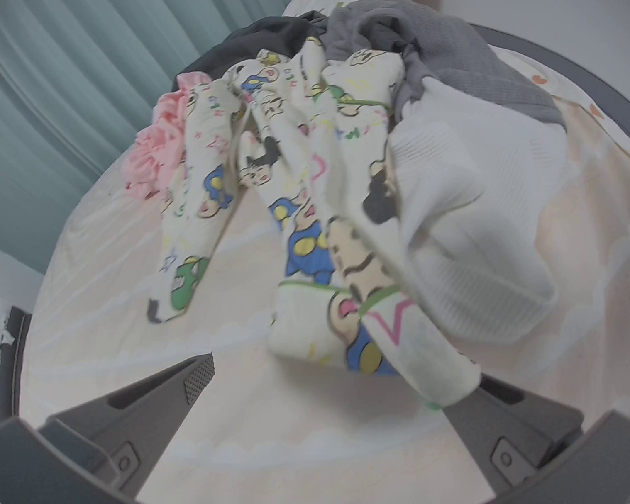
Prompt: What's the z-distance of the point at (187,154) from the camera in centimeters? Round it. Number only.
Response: 18

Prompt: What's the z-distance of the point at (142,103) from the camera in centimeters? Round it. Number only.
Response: 85

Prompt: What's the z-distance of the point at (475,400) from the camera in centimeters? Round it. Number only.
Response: 5

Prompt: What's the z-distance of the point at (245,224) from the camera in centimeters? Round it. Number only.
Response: 18

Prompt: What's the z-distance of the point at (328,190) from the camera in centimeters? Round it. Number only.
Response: 12

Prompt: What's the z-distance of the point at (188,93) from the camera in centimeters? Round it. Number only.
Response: 20

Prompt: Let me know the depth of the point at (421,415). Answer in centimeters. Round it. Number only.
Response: 8

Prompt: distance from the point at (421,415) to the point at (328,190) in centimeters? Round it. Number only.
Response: 13

